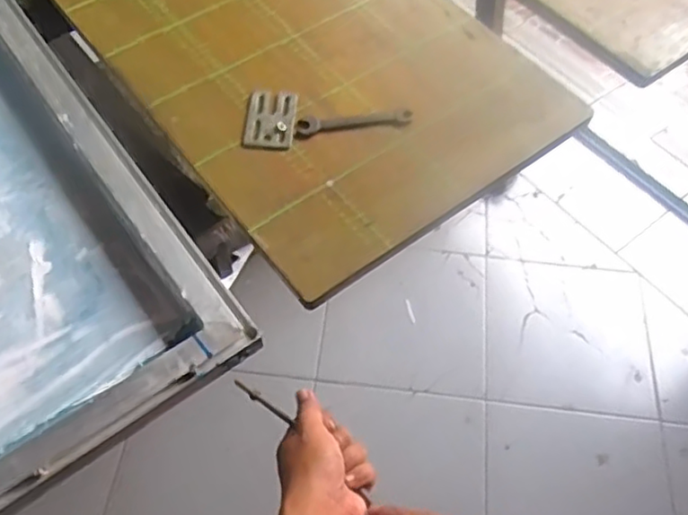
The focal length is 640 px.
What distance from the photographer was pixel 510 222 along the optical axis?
1748 millimetres

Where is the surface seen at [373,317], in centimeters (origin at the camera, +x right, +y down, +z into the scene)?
(7.1, 14.5, 155.8)

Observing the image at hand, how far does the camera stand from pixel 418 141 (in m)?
0.68

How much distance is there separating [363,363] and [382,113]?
0.94 m

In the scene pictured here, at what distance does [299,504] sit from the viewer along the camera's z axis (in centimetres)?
44.7

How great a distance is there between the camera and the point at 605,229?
1.75 meters

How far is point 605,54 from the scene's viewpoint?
29.80 inches

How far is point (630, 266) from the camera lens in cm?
166.6

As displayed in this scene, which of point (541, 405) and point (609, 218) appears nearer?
point (541, 405)

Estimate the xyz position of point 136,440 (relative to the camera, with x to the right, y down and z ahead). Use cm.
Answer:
(-48.0, 42.4, 148.0)

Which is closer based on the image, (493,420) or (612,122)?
(493,420)

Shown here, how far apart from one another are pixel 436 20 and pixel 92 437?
1.925ft

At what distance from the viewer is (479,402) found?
58.41 inches

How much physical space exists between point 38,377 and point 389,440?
1.10 meters

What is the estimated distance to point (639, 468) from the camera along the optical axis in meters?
1.42

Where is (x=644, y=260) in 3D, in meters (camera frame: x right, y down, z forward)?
(0.800, 0.008, 1.707)

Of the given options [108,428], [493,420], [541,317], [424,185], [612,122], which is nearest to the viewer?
[108,428]

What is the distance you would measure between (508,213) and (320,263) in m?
1.27

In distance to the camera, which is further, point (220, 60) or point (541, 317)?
point (541, 317)

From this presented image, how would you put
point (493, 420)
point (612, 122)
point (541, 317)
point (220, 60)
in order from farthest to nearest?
point (612, 122)
point (541, 317)
point (493, 420)
point (220, 60)

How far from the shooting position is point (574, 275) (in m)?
1.66

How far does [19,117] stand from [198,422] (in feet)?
3.36

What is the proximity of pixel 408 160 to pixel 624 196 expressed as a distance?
4.498 feet
